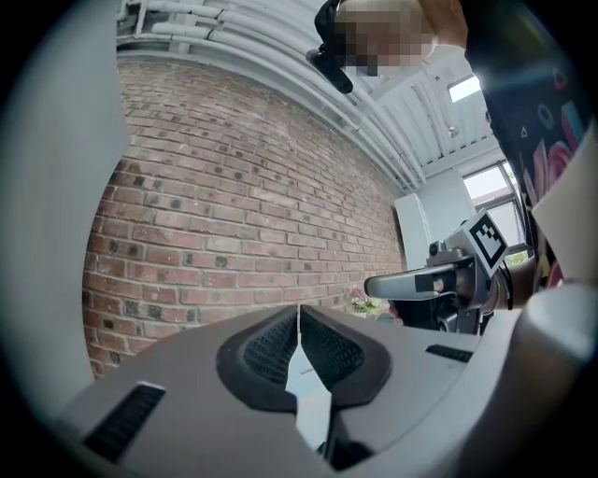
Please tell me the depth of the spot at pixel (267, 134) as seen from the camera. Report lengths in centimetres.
The spot at pixel (267, 134) sits about 73.0 cm away.
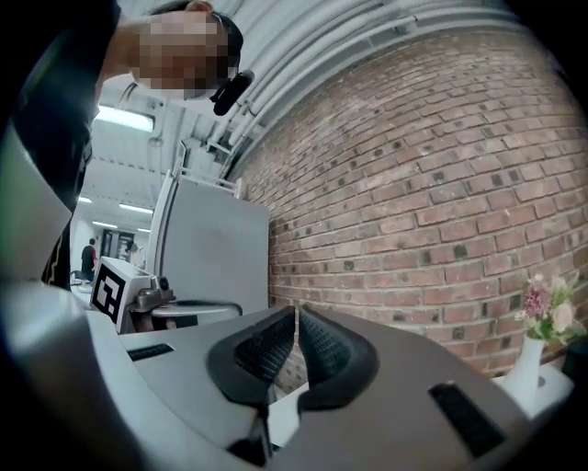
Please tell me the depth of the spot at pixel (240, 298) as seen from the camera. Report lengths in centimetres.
The spot at pixel (240, 298) sits about 60.2 cm away.
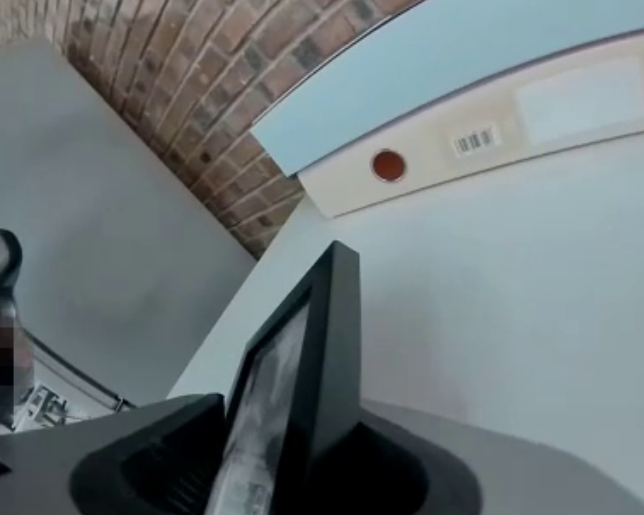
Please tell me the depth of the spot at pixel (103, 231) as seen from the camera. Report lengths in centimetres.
The spot at pixel (103, 231) sits about 42.2 cm away.
